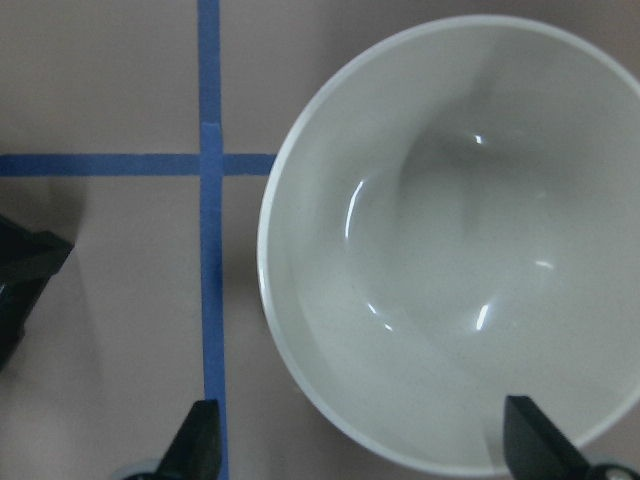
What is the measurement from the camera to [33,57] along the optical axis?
0.664 ft

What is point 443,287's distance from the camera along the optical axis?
8.71 inches

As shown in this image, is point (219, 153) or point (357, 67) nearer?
point (357, 67)

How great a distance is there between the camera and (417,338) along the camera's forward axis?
0.700 feet

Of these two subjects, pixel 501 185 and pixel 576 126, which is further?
pixel 501 185

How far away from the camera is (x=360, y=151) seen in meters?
0.200

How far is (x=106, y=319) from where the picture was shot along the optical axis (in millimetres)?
216

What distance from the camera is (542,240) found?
20.9 cm

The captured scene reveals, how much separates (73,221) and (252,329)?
95 mm

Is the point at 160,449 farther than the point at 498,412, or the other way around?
the point at 160,449

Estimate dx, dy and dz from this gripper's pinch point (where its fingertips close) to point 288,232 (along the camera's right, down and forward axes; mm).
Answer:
(-26, -61, 19)

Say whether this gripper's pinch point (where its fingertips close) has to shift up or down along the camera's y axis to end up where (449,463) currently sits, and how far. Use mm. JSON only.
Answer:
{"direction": "down", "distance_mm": 20}

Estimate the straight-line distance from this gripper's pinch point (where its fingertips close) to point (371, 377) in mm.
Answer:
28

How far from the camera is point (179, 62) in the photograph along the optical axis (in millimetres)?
207

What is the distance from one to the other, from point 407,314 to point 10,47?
0.214m

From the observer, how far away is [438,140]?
206 mm

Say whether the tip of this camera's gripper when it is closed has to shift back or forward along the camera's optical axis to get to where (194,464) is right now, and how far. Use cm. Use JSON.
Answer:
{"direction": "back", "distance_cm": 4.3}

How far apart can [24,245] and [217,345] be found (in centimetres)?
9.2

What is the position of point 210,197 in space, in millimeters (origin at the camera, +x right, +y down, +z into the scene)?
(-52, -20, 213)

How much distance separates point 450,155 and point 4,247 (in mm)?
191

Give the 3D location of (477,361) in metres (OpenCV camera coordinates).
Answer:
(0.067, 0.052, 0.202)

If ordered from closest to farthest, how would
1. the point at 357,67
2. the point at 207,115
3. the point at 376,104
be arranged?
the point at 357,67 < the point at 376,104 < the point at 207,115

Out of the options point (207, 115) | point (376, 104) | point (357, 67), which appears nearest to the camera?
point (357, 67)

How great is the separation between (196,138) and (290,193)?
6.5cm

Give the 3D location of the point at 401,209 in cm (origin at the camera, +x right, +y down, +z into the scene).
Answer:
(3.6, -1.5, 21.3)

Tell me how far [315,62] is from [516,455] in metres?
0.174

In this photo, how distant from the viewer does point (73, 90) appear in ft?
0.673
